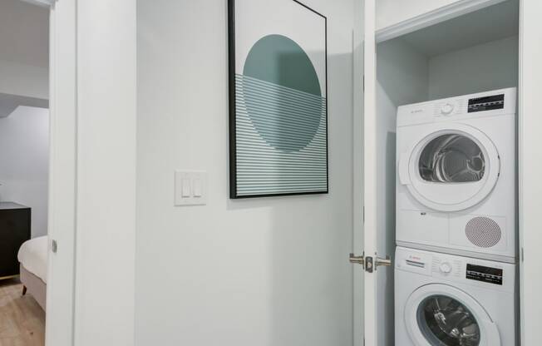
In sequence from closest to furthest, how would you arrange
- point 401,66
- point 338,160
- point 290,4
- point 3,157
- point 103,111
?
point 103,111
point 290,4
point 338,160
point 401,66
point 3,157

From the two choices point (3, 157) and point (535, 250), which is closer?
point (535, 250)

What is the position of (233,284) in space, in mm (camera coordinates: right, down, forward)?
(-155, 454, 1347)

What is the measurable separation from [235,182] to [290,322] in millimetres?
791

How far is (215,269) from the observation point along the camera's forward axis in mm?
1281

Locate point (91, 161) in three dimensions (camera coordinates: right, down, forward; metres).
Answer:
(-0.49, -0.03, 0.90)

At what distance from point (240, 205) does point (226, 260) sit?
0.23 m

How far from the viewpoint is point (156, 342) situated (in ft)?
3.66

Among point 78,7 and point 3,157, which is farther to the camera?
point 3,157

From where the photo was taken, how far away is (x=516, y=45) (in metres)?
2.30

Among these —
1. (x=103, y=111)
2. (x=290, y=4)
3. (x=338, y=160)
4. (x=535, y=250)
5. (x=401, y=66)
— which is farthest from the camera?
(x=401, y=66)

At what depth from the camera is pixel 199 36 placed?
1229mm

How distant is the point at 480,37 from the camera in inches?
90.4

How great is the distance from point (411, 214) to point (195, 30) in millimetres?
1522

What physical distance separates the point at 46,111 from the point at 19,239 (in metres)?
2.17

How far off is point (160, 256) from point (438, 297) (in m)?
1.60

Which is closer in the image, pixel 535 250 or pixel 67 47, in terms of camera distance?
pixel 67 47

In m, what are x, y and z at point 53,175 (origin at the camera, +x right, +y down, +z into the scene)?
(-0.65, 0.01, 0.98)

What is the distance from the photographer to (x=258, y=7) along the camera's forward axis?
1441 mm

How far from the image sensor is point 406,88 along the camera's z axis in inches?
94.0

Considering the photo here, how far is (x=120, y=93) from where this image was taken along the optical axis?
938 millimetres

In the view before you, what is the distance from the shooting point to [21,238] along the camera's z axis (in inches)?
147

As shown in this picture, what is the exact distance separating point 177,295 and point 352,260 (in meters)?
0.72
